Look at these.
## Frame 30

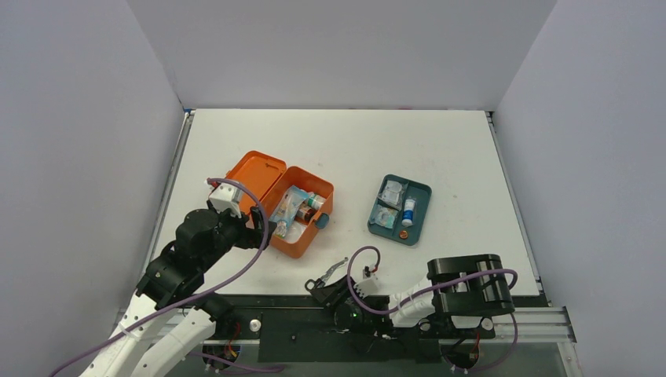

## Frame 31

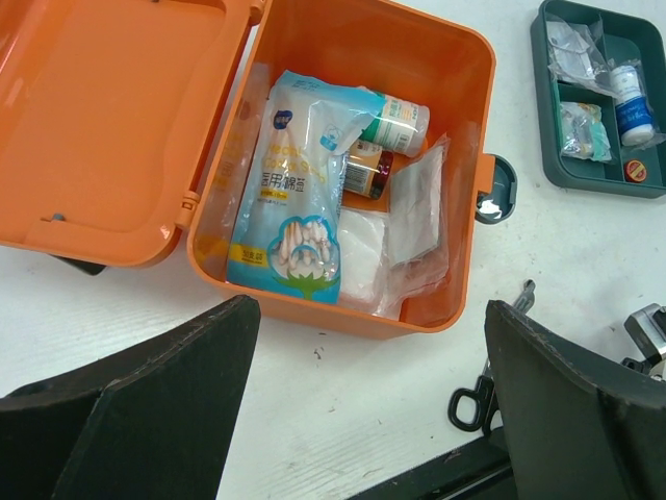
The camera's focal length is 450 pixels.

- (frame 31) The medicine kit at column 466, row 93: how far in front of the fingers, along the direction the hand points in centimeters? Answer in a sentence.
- Along the tool axis, the medicine kit at column 466, row 93 sits beyond the tool tip by 22.8 cm.
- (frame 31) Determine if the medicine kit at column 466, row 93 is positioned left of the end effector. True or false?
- false
